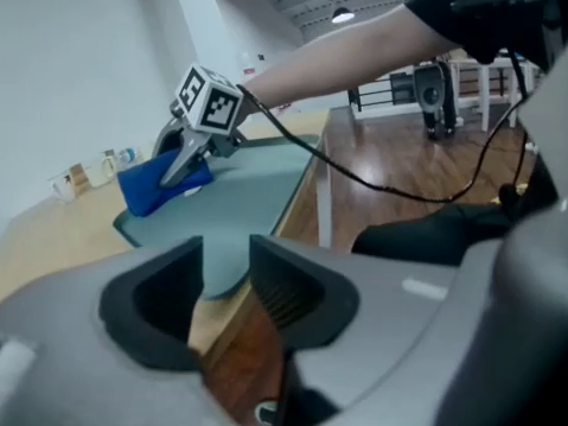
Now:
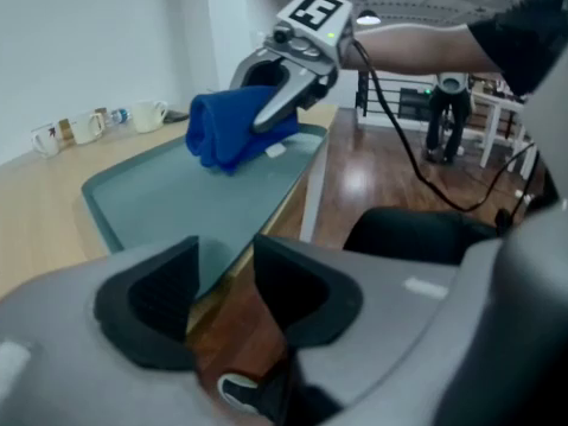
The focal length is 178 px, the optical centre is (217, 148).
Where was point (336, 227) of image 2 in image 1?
[352, 225]
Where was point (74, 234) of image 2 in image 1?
hidden
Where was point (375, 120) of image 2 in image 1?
[371, 112]
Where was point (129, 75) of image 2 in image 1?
[130, 114]
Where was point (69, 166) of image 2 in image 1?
[92, 208]
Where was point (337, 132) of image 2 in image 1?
[336, 133]
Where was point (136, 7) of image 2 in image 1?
[127, 50]
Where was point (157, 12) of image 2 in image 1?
[146, 52]
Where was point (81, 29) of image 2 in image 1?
[78, 77]
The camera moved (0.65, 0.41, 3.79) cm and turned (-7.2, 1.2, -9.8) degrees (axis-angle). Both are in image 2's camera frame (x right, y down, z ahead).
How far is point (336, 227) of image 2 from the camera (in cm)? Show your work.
In image 1: (352, 225)
Lens distortion: too large to triangulate
Estimated depth: about 82.7 cm
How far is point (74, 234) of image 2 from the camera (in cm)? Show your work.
In image 1: hidden, so can't triangulate
Estimated depth: about 14.3 cm
